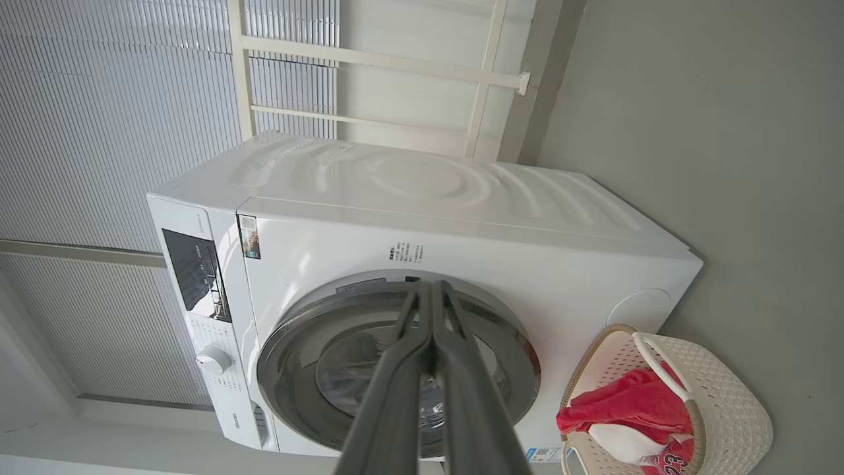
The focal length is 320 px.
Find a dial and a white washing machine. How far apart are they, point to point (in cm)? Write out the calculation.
Dial: at (213, 359), depth: about 58.8 cm
White washing machine: at (462, 217), depth: about 52.6 cm
Gap across the image: about 51.3 cm
Depth gap = 58.8 - 52.6 = 6.2 cm
Distance = sqrt(gap across the image^2 + depth gap^2) = sqrt(51.3^2 + 6.2^2) = 51.7 cm
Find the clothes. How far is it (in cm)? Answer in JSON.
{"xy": [626, 408], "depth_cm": 47.8}
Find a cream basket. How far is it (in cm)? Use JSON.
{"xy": [725, 402], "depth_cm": 38.7}
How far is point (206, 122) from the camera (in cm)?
140.8
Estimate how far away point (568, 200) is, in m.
0.702
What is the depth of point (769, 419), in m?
0.389
